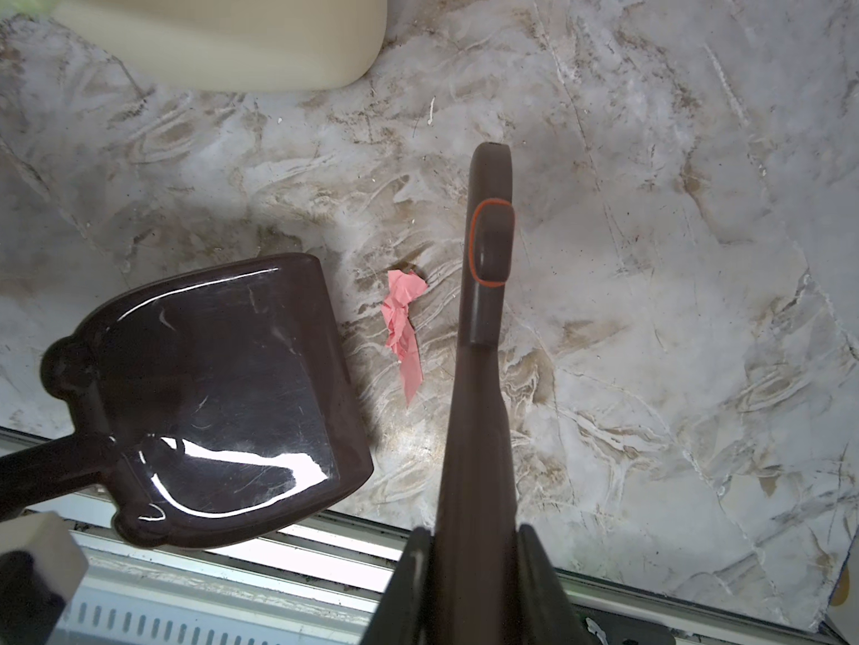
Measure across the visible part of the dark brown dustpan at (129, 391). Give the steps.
Physical size ≈ 14.0 cm
Edges: (106, 304), (170, 543)
Size in pixels = √((170 − 106)² + (543 − 304)²) = 247 px
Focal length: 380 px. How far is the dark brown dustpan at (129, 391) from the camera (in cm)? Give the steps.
Depth = focal length × physical size ÷ size in pixels = 380 × 14.0 ÷ 247 = 21.5 cm
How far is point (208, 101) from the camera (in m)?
0.268
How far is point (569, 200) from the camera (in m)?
0.299
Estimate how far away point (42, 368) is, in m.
0.193
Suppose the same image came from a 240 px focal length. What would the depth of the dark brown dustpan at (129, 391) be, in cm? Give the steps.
Depth = focal length × physical size ÷ size in pixels = 240 × 14.0 ÷ 247 = 13.6 cm
